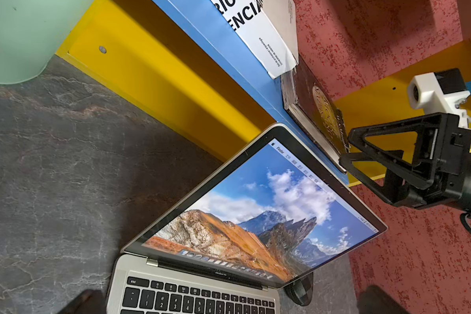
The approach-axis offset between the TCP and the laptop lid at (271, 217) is 16.8 centimetres.
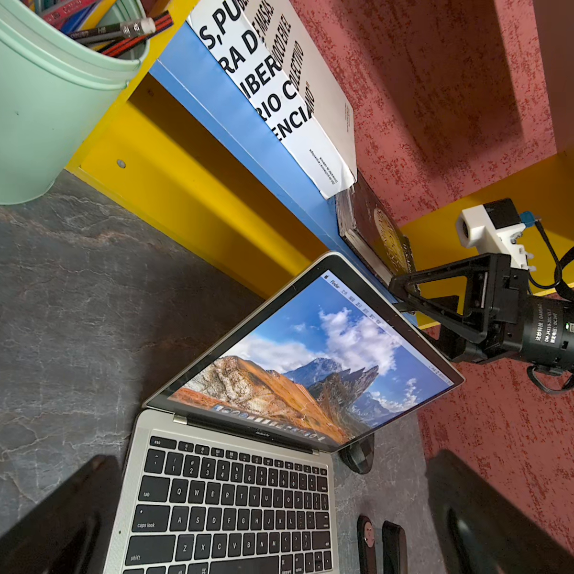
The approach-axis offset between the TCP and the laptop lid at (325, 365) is 16.9 centimetres.
